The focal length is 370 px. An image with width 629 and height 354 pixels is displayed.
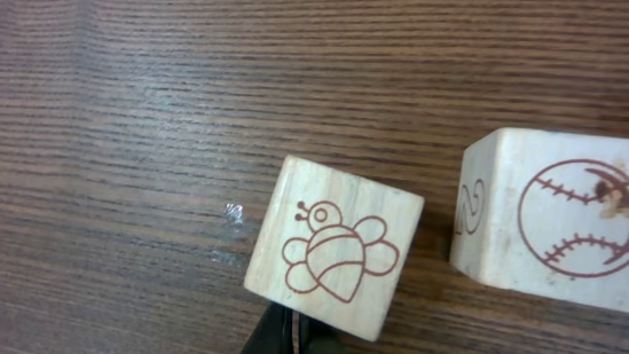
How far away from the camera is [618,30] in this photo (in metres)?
0.098

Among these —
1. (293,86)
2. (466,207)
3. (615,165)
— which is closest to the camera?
(615,165)

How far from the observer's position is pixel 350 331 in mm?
73

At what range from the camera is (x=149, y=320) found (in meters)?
0.113

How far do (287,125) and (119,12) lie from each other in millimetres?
75

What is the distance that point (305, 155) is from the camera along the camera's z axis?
11.0 centimetres

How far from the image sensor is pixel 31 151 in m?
0.127

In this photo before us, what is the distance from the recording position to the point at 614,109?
0.317 ft

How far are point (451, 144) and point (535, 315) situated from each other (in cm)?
4.8

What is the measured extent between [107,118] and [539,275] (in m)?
0.129

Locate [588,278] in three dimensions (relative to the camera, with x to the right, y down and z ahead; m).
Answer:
(0.047, 0.018, 0.066)

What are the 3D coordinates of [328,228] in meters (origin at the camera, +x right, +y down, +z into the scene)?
(0.003, 0.010, 0.075)

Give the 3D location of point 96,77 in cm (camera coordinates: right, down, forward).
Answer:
(-7.6, -3.5, 12.5)

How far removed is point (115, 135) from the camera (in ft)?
0.400

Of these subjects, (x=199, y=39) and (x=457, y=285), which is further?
(x=199, y=39)

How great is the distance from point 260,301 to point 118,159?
67 millimetres

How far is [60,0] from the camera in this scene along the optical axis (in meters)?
0.131

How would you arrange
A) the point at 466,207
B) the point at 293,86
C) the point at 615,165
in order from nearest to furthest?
1. the point at 615,165
2. the point at 466,207
3. the point at 293,86

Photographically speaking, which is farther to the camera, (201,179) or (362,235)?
(201,179)

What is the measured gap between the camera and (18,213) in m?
0.126

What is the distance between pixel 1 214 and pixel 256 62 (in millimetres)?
108

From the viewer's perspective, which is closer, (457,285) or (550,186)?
(550,186)

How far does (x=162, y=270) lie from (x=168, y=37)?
0.077 metres
